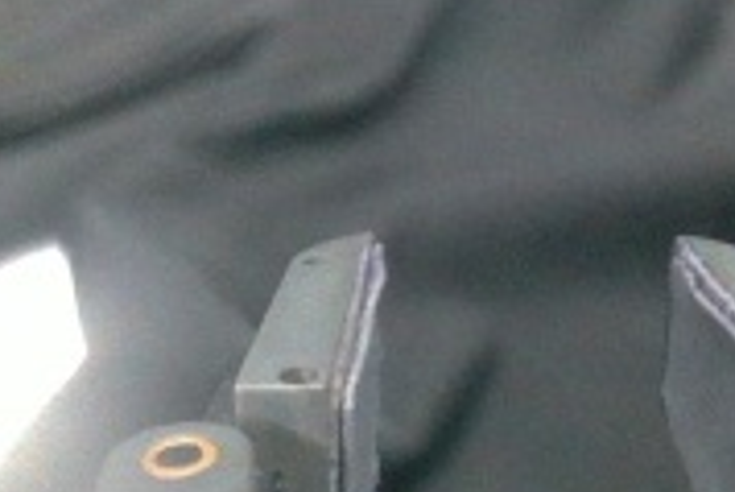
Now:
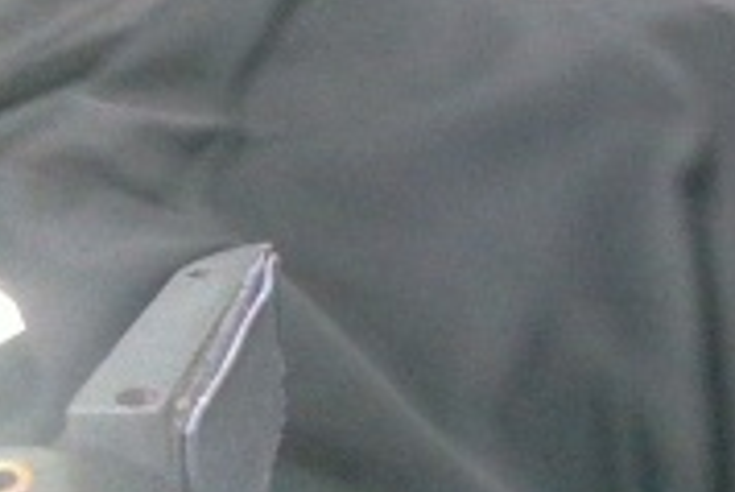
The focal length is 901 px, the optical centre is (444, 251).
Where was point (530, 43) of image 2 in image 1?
out of view
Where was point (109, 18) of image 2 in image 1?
out of view
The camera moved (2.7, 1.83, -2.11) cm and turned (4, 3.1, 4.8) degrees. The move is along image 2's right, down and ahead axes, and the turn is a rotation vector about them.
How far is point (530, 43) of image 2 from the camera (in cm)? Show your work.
In image 1: out of view, so can't triangulate
Estimated depth ≈ 20.5 cm
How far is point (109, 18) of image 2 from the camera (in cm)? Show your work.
In image 1: out of view, so can't triangulate
Estimated depth ≈ 21.2 cm
